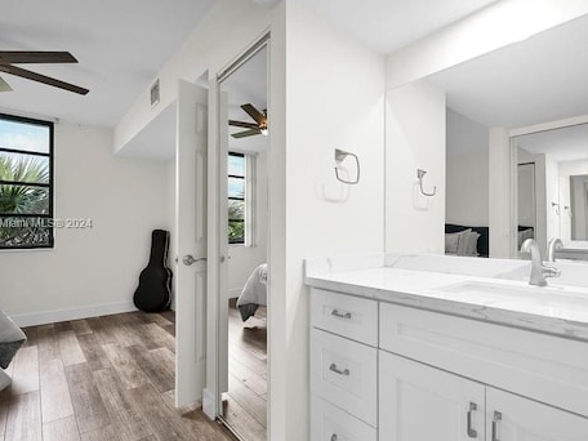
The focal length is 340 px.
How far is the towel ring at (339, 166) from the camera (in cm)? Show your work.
Opposite edges: (347, 151), (347, 184)
Physical span ≈ 16.7 cm
Apparent span = 184 − 151 = 33 px
Distance = focal length × physical span / apparent span = 340 × 16.7 / 33 = 172.1 cm
